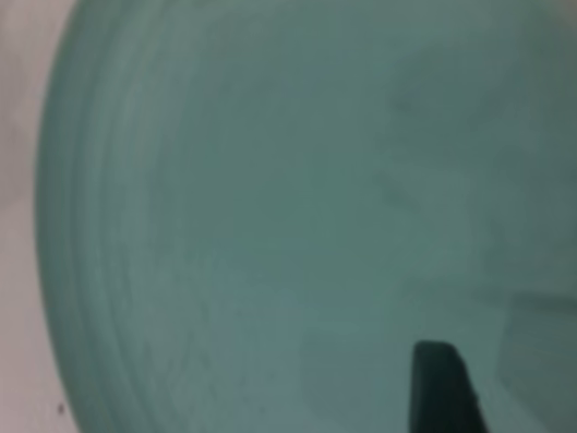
Range to the surface at (444, 233)?
About 14.5cm.
What's the range from the camera to the surface at (287, 93)?
It's about 17.0cm away.
Between the surface at (338, 391) and the surface at (441, 273), what's closest to the camera?
The surface at (441, 273) is closer to the camera.
